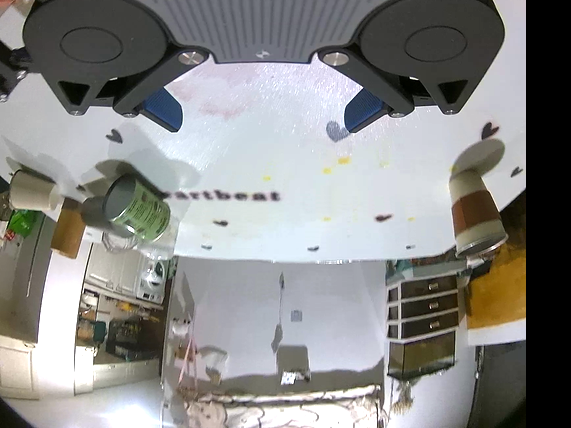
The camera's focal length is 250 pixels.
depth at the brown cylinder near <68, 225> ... 0.375 m
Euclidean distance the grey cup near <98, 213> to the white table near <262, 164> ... 0.274 m
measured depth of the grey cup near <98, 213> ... 0.324 m
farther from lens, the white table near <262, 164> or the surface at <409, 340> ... the surface at <409, 340>
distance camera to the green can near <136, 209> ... 0.283 m
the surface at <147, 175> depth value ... 0.306 m
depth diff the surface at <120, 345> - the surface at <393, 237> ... 1.627 m
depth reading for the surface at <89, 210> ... 0.337 m
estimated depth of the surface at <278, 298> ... 1.091 m
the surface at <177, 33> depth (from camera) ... 0.049 m
